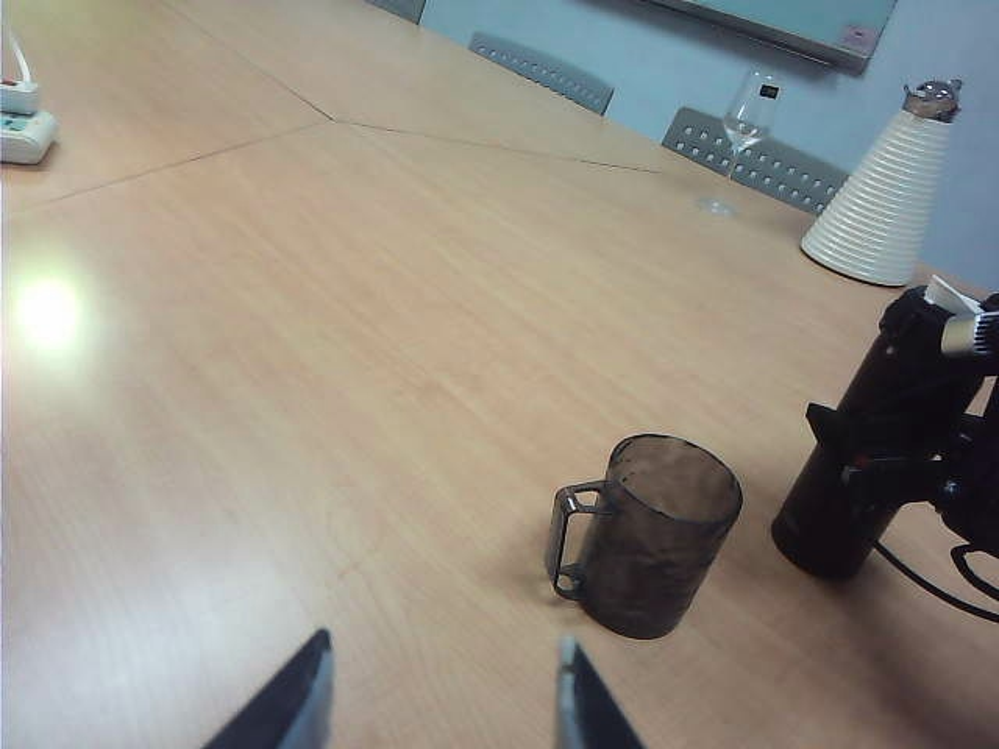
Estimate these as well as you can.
The gripper tips — how far from the cup? A rough figure will do. Around 0.19 m.
